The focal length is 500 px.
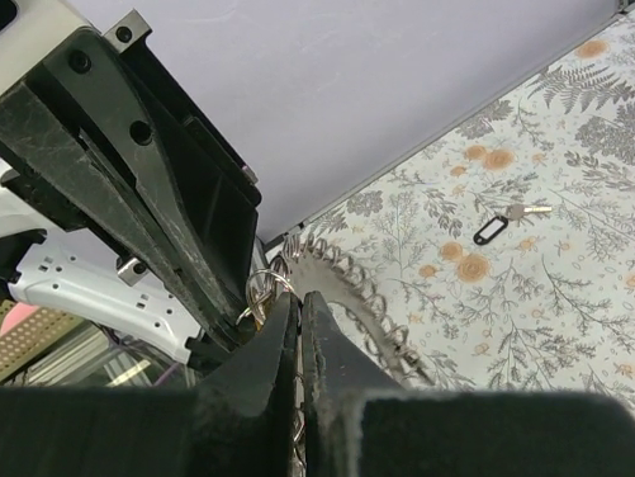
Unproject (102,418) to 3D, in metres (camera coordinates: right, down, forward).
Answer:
(-0.015, 0.012, 0.033)

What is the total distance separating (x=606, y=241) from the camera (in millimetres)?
533

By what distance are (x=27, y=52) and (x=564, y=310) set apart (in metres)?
0.506

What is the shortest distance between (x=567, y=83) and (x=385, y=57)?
26.1 cm

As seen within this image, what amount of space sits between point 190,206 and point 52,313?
2.716 ft

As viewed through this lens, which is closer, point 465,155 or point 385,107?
point 465,155

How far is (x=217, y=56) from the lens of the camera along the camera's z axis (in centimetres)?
67.0

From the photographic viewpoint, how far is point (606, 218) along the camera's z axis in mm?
549

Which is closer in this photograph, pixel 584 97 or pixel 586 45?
pixel 584 97

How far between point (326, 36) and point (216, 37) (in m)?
0.154

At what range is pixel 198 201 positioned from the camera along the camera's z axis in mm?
201

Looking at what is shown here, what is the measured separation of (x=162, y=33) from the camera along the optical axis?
0.634m

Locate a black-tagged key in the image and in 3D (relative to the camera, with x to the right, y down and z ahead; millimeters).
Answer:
[489, 228], at (212, -12, 615)

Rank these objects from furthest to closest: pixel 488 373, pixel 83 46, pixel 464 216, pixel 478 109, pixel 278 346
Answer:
pixel 478 109, pixel 464 216, pixel 488 373, pixel 83 46, pixel 278 346

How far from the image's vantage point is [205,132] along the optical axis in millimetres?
211

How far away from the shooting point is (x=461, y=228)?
0.636m

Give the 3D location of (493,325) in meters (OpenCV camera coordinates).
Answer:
(0.188, 0.093, 0.534)

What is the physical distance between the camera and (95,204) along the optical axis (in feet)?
0.580
